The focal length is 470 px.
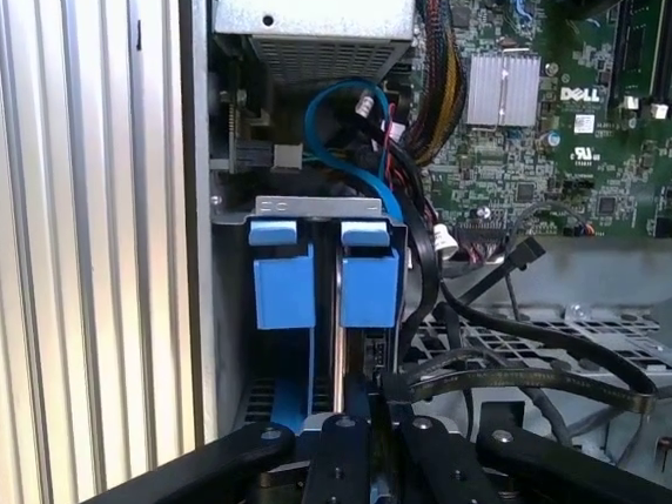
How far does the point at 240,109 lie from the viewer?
0.176 metres

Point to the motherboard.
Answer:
(570,118)

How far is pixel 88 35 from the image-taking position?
0.290 meters

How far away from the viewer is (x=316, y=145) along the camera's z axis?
0.720 ft

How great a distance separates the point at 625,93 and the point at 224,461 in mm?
307

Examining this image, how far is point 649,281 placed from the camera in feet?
1.096

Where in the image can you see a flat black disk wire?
(525,378)

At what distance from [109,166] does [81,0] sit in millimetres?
102

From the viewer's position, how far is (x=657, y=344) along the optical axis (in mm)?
284

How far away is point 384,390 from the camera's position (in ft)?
0.474

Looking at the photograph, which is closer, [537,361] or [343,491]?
[343,491]

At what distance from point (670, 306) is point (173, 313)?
322 mm

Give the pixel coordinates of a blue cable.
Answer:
(354, 170)

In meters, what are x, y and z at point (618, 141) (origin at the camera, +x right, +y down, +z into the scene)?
(0.185, -0.072, 0.300)

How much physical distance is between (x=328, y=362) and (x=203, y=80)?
12.2 centimetres

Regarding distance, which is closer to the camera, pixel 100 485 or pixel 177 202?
pixel 177 202

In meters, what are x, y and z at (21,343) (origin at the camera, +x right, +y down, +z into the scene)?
(-0.219, 0.064, 0.321)

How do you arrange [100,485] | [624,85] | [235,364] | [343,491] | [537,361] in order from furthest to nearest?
[100,485], [624,85], [537,361], [235,364], [343,491]

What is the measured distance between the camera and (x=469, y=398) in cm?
23.1

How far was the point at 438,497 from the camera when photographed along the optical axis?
0.080 m
